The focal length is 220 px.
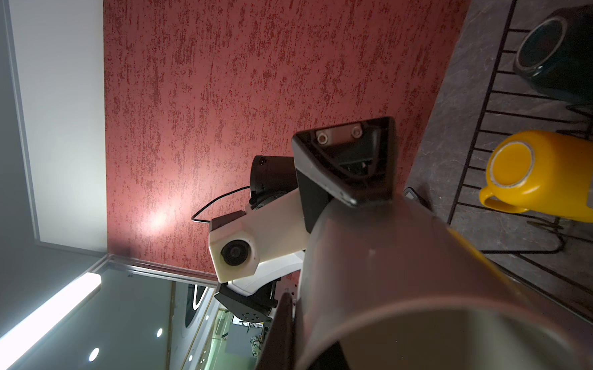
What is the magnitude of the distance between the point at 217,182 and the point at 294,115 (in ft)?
1.06

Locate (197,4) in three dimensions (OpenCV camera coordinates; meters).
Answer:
(-0.266, -0.452, 0.584)

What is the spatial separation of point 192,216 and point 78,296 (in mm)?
368

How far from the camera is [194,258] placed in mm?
837

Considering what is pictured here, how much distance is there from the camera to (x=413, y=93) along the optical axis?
2.179ft

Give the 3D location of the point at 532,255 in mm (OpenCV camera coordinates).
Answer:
(339, 94, 322)

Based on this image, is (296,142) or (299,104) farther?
(299,104)

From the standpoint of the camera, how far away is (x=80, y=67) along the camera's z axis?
629 millimetres

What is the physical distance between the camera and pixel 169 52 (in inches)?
24.39

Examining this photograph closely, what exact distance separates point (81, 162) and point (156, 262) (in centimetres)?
39.5

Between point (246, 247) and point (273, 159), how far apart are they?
0.10 metres

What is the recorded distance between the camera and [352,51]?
0.63m

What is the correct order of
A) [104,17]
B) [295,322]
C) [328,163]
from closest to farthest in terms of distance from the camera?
[295,322], [328,163], [104,17]

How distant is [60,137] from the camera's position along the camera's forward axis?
692mm

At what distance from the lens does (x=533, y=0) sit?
15.02 inches

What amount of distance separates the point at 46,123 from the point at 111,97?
0.23 m

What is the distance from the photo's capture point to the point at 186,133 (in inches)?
27.21

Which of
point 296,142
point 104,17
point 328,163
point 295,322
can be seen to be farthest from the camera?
point 104,17

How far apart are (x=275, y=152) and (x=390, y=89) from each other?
1.289 ft

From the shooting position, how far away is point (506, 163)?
254 millimetres

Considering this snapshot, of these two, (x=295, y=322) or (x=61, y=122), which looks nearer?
(x=295, y=322)

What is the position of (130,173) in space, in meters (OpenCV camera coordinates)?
(-0.542, -0.035, 0.731)

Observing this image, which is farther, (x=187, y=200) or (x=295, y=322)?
(x=187, y=200)
